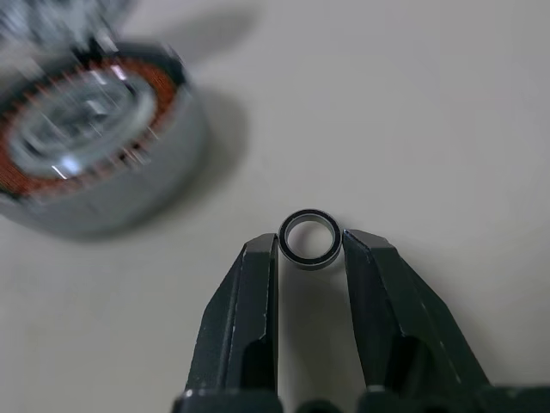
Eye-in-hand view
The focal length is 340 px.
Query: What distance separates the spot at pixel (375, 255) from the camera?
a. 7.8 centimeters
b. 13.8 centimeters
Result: a. 7.8 centimeters
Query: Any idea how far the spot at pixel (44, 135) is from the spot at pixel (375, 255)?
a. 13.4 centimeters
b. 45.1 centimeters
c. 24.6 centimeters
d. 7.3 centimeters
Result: a. 13.4 centimeters
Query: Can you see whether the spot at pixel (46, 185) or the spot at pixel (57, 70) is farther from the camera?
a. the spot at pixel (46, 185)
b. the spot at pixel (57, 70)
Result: b. the spot at pixel (57, 70)
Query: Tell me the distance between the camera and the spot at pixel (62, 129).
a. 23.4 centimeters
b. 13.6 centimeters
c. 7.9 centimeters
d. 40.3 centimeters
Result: b. 13.6 centimeters
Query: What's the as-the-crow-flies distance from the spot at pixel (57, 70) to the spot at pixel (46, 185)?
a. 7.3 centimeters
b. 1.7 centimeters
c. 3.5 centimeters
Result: a. 7.3 centimeters
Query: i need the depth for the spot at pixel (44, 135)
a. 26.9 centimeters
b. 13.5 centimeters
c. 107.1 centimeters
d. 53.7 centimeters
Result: b. 13.5 centimeters
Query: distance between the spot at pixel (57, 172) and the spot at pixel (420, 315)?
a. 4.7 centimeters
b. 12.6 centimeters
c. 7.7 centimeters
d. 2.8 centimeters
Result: b. 12.6 centimeters
